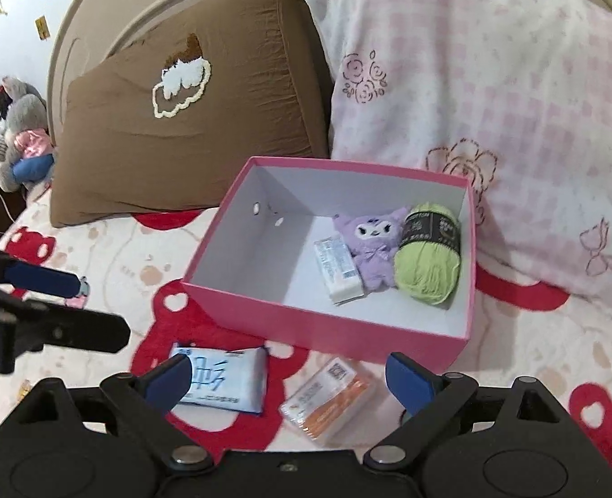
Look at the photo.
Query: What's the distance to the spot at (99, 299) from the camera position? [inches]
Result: Its depth is about 18.7in.
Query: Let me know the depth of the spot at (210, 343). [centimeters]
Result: Close to 39.8cm.
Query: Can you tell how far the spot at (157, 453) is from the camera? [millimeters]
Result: I'd say 51mm.
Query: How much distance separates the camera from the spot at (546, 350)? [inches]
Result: 12.5in or so.
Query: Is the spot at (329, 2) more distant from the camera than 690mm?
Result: no
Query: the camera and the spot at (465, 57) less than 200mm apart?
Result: no
